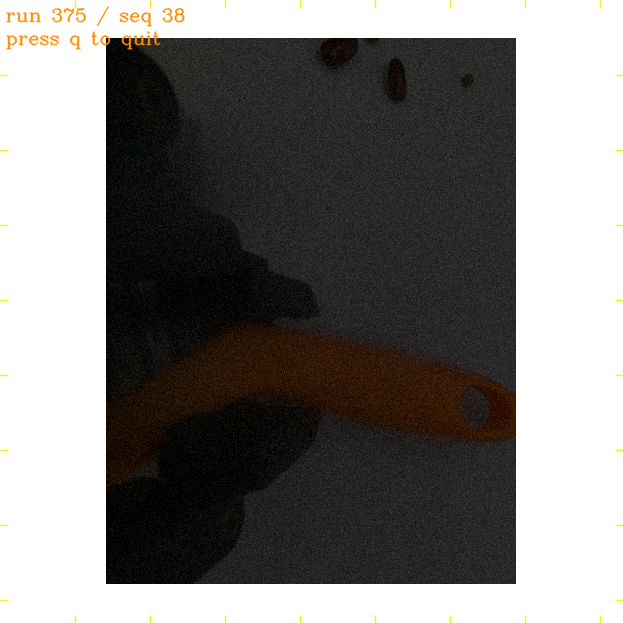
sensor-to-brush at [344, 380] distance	3.5 in
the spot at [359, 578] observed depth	4.6 in
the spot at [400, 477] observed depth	5.0 in
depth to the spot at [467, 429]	3.9 in
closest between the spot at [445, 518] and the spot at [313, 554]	the spot at [313, 554]
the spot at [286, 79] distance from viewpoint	5.0 in
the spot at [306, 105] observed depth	5.0 in
